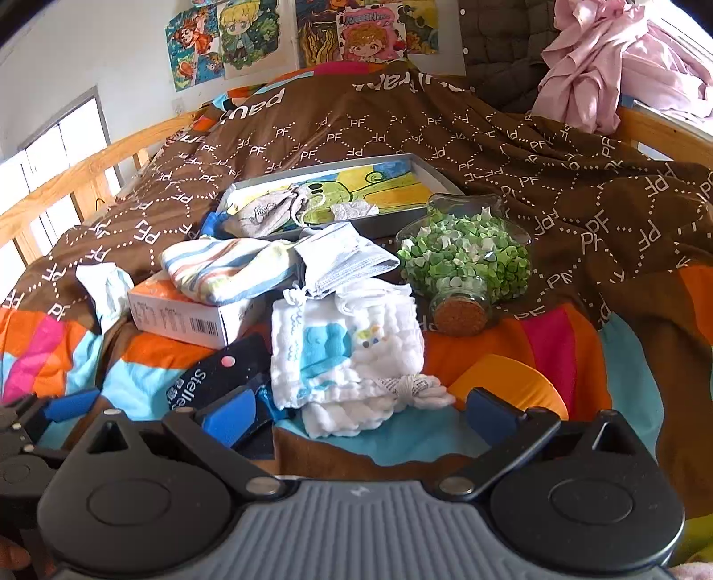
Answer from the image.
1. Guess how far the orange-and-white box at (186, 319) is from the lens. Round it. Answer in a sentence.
It's about 0.27 metres away.
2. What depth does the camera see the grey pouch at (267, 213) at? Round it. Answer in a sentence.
The grey pouch at (267, 213) sits about 0.43 metres away.
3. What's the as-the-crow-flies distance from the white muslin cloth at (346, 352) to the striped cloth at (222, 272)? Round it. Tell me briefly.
Around 0.12 metres.
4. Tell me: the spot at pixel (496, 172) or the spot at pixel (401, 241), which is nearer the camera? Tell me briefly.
Should be the spot at pixel (401, 241).
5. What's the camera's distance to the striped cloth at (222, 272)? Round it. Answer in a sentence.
I'd say 0.25 metres.
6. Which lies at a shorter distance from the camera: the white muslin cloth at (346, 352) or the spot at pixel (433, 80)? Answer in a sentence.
The white muslin cloth at (346, 352) is the nearer one.
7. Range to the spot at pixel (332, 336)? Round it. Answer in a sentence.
I'd estimate 0.26 metres.
